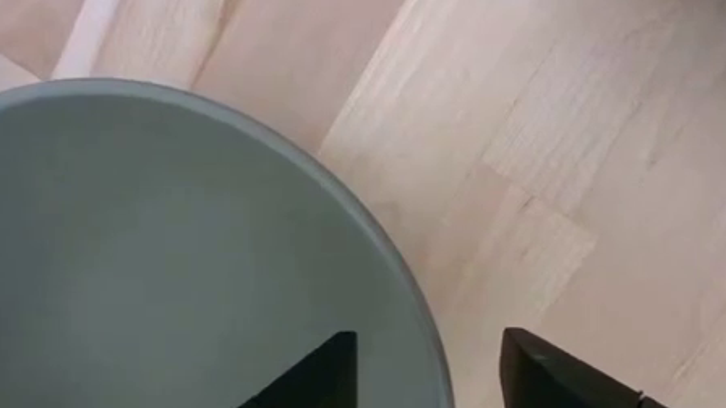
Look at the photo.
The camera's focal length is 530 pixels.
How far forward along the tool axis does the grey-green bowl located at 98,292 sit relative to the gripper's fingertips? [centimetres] roughly 5.4cm
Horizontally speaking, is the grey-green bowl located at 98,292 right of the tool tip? no
